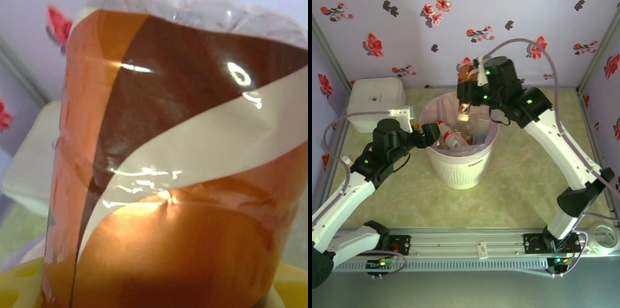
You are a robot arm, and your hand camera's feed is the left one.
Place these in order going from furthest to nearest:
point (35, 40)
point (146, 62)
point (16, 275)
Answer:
point (35, 40)
point (16, 275)
point (146, 62)

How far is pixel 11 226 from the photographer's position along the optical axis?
0.690 m

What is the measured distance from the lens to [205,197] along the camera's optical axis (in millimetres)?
56

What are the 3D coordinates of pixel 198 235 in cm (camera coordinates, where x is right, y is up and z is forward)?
(0.8, -1.5, 5.7)

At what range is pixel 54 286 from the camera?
66 millimetres

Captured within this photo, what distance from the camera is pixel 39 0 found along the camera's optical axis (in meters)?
0.566

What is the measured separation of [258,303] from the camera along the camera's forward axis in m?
0.064

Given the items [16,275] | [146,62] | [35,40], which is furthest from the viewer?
[35,40]

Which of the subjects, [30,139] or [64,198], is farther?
[30,139]

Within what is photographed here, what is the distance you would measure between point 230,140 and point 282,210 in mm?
19

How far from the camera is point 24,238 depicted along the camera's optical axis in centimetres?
65.7

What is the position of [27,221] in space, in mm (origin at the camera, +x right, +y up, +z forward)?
(-279, -149, 682)

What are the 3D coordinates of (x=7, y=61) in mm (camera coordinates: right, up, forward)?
(-351, 222, 729)

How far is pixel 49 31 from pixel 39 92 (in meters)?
0.224

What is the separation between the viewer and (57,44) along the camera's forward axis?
0.650 m

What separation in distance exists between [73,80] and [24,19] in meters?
0.666

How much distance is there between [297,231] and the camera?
1.587 feet

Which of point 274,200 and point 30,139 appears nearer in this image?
point 274,200

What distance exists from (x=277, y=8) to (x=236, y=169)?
0.452 metres

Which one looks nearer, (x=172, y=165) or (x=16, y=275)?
(x=172, y=165)

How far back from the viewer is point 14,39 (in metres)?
0.687

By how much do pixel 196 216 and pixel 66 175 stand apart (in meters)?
0.027
